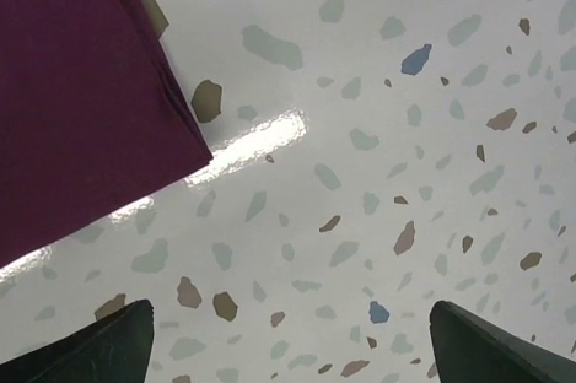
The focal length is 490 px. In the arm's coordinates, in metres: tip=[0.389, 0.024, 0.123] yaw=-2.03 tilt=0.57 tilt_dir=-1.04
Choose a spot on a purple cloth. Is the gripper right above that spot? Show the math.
Purple cloth: pixel (42, 116)
Where the gripper would land: (220, 209)
Error right in the image ≈ -0.073 m
Error up in the image ≈ 0.051 m
Image right, in the arm's axes = (cos(yaw), sin(yaw)) = (cos(-2.03), sin(-2.03)) = (-0.443, -0.896)
Image up, in the arm's axes = (-sin(yaw), cos(yaw)) = (0.896, -0.443)
Move = error right * image right + error up * image up = -0.073 * (-0.443, -0.896) + 0.051 * (0.896, -0.443) = (0.078, 0.043) m
Goal = tip + move = (0.389, 0.024) + (0.078, 0.043) = (0.467, 0.067) m
Length of the move = sqrt(0.078^2 + 0.043^2) = 0.089 m
Lined up (within 0.02 m)? 0.089 >= 0.02, so no
